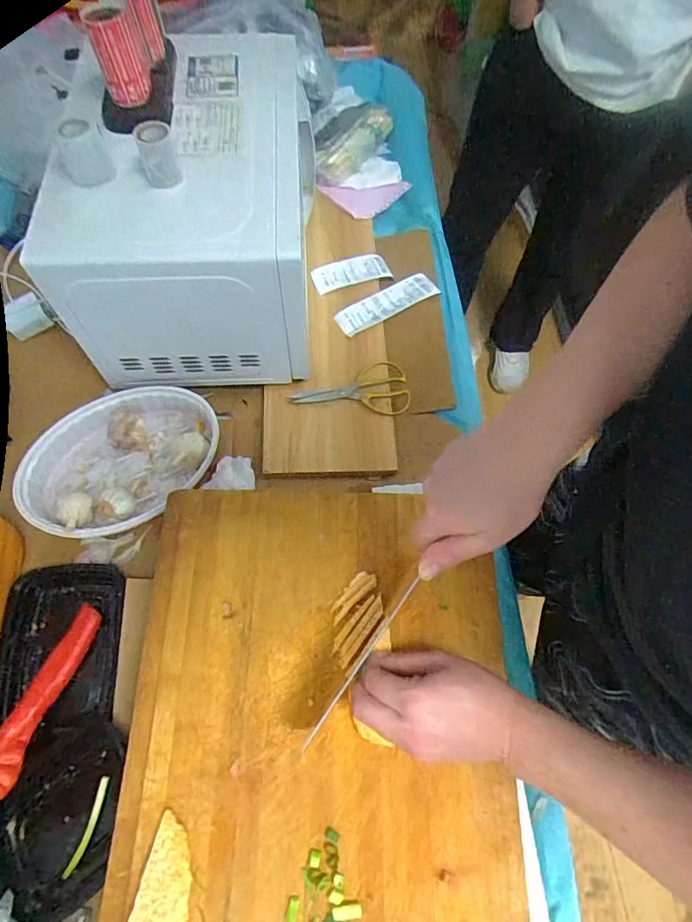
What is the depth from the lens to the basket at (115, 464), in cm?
66.9
